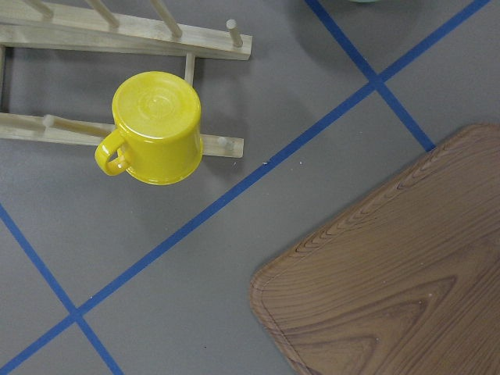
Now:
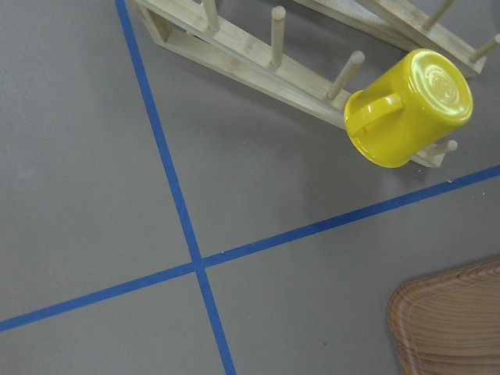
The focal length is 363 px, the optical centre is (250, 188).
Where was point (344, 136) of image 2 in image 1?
hidden
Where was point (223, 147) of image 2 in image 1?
[58, 205]
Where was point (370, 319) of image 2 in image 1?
[237, 313]
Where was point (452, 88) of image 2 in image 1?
[171, 101]
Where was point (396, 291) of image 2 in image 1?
[250, 280]
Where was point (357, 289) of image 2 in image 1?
[216, 290]
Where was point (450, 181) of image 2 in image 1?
[265, 163]
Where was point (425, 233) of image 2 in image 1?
[259, 219]
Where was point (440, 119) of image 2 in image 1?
[152, 143]
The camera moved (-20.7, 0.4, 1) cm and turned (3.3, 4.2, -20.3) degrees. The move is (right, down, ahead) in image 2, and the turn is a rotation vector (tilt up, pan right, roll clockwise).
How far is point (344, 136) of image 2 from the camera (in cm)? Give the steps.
In image 1: hidden, so can't triangulate
Depth ≈ 36.9 cm
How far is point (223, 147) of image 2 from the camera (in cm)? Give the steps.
In image 1: (58, 205)
Lens distortion: small
With the camera's turn undone = (58, 205) rotated by (-3.3, -4.2, 20.3) degrees = (26, 151)
Disparity in x = 26 − 223 = -197 px
Pixels from centre = 26 − 250 = -224 px
Depth = (focal length × move right − pixels from centre × move ahead) ÷ disparity = (363 × (-20.7) − (-224) × 1) ÷ (-197) = (-7514.1 − (-224)) ÷ (-197) = -7290.1 ÷ (-197) = 37.0 cm
